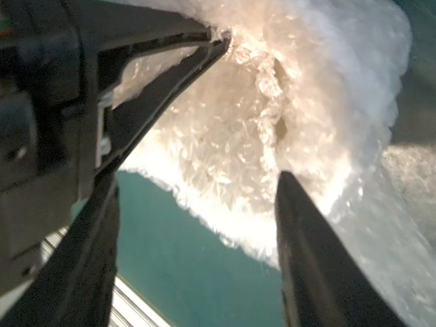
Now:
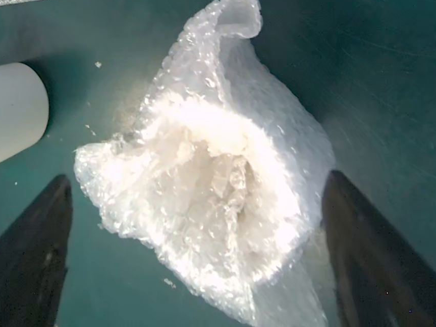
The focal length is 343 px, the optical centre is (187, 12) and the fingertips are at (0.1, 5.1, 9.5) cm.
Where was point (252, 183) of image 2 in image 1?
[286, 82]
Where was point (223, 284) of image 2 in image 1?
[263, 222]
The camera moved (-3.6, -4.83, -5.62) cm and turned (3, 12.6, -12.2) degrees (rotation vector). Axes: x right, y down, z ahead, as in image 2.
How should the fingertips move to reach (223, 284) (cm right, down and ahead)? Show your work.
Match in image 1: (263, 222)
Lens distortion: small
Corrected for the turn = (263, 222) rotated by (-3, -12.6, 12.2) degrees = (139, 249)
Shift in x = 139 - 223 = -84 px
Pixels from centre = 139 - 187 = -48 px
Depth = (focal length × move right - pixels from centre × move ahead) / shift = (343 × (-3.6) - (-48) × (-5.62)) / (-84) = (-1234.8 - 269.76) / (-84) = -1504.56 / (-84) = 17.9 cm
Right of the camera ≈ 1.9 cm
Down from the camera ≈ 13.3 cm
From the fingertips = (right, down, depth) - fingertips = (1.9, 13.3, 17.9) - (0.1, 5.1, 9.5) = (1.8, 8.2, 8.4) cm
Between the fingers? no
